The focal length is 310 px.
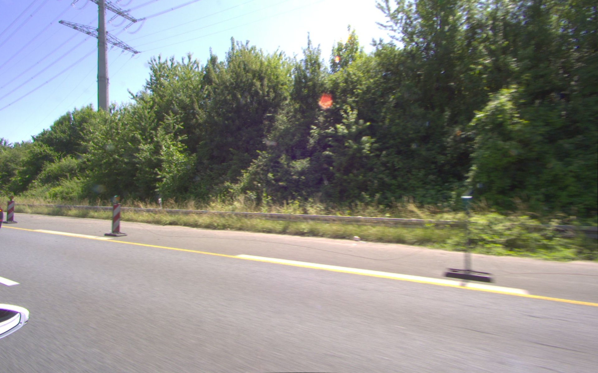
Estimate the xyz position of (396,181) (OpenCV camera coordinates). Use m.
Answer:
(4.59, -0.47, 14.43)

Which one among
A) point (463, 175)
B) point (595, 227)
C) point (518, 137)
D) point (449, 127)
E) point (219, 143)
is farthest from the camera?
point (219, 143)

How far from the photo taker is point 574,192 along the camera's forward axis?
10152mm

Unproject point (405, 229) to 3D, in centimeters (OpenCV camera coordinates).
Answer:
(363, 123, 1040)

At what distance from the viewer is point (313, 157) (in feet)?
57.8

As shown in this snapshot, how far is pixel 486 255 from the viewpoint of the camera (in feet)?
26.6

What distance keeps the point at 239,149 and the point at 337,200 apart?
938 cm

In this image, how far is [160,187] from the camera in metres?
22.5

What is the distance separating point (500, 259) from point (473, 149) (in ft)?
22.7

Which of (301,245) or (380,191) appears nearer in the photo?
(301,245)

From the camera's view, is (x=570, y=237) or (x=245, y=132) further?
(x=245, y=132)

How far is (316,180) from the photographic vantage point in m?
16.4

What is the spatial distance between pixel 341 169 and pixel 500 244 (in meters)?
8.21

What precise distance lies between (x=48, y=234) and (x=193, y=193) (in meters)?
9.69

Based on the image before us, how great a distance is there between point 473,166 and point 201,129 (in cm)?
2091

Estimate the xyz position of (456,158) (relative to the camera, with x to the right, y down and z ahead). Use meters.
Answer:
(6.92, -1.41, 13.47)

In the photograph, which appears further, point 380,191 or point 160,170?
point 160,170

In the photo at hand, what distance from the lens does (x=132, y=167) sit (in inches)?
986

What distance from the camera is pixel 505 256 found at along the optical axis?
7987mm

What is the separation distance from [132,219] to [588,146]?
22.0m

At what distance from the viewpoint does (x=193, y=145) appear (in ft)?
84.3

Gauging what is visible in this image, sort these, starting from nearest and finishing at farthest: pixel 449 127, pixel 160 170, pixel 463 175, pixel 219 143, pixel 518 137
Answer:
pixel 518 137, pixel 463 175, pixel 449 127, pixel 219 143, pixel 160 170

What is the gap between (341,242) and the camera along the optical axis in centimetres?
1008
